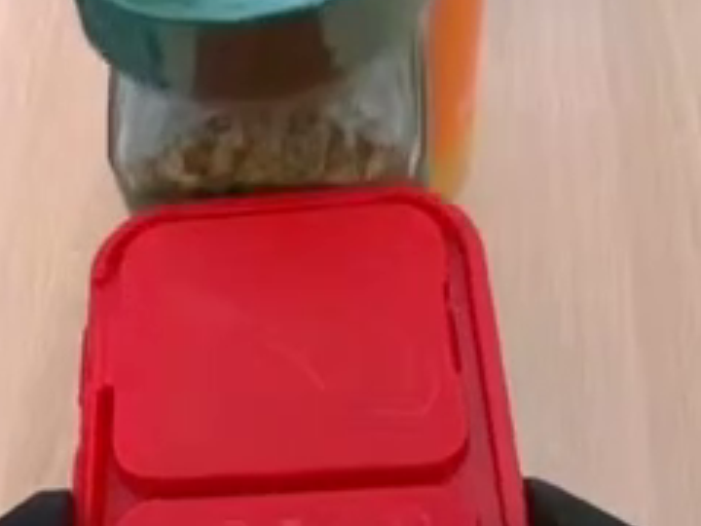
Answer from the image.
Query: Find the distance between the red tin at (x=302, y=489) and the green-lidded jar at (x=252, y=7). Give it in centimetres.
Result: I'd say 5.0 centimetres.
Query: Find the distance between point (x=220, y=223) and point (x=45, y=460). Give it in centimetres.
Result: I'd say 9.7 centimetres.
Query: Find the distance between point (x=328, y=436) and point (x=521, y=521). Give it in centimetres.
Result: I'd say 2.1 centimetres.
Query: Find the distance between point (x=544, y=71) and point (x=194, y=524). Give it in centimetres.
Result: I'd say 37.5 centimetres.
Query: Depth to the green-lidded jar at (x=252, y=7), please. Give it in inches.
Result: 3.9 inches.
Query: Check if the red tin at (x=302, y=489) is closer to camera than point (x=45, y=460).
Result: yep
